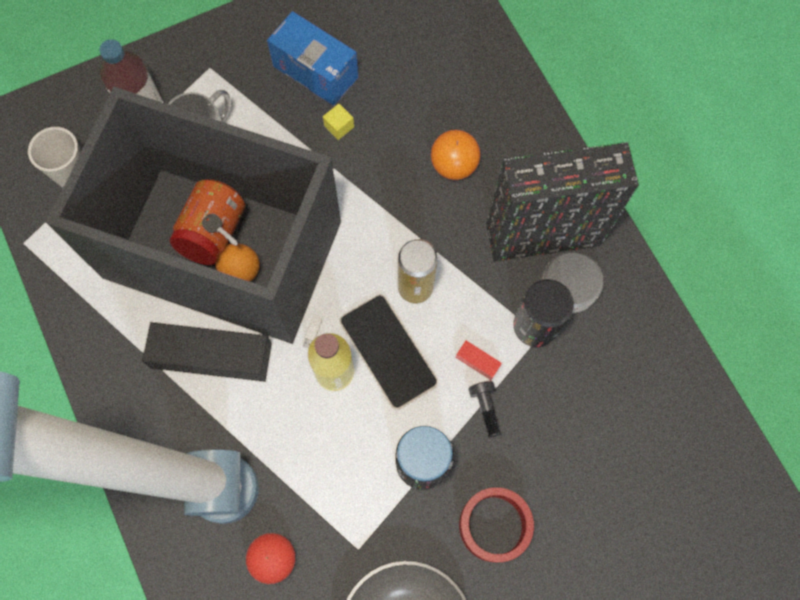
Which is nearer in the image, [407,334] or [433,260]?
[433,260]

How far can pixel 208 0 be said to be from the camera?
243.7 centimetres

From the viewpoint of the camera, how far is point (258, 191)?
1.284 m

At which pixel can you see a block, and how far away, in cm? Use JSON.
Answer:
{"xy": [478, 360], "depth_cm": 123.9}

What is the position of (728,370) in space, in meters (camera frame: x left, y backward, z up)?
(-0.796, -2.144, -0.171)

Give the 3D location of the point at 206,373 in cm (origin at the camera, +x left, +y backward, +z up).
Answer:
(27.1, -123.9, -10.3)

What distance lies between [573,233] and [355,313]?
0.329 metres

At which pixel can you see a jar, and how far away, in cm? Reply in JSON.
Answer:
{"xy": [193, 216], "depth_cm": 120.3}

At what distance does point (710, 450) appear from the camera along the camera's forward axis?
123.0cm

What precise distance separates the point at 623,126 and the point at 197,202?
1452 mm

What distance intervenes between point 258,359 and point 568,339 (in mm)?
442

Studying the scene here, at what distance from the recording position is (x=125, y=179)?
1234 mm

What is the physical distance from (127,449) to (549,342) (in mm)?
629

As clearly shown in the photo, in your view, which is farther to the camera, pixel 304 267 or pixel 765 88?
pixel 765 88

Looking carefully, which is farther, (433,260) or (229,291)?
(433,260)

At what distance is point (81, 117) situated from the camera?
1.374 metres

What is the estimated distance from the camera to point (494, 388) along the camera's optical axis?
48.13 inches

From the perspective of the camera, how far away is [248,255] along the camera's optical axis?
4.092ft

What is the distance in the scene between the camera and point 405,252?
3.835ft
